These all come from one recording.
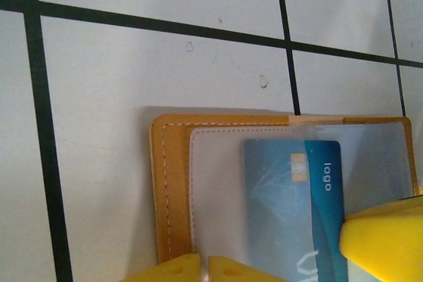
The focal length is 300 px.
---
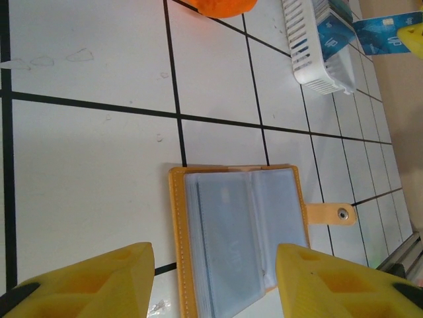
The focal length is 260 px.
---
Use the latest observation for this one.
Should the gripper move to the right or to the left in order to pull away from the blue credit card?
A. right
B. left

B. left

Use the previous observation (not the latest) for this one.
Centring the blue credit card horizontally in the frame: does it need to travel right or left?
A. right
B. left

B. left

